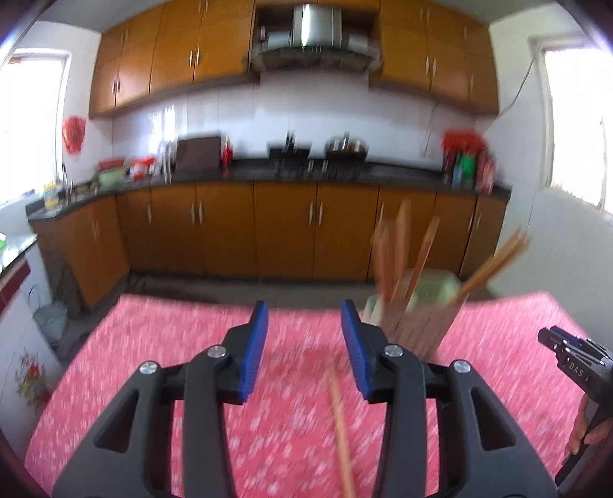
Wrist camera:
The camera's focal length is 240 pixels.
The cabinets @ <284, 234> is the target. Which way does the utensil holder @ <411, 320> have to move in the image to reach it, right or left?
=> Left.
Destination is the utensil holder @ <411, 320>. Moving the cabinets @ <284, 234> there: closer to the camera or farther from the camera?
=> Closer.
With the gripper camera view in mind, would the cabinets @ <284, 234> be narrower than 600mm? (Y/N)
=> Y.
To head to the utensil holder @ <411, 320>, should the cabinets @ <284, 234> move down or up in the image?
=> Down.
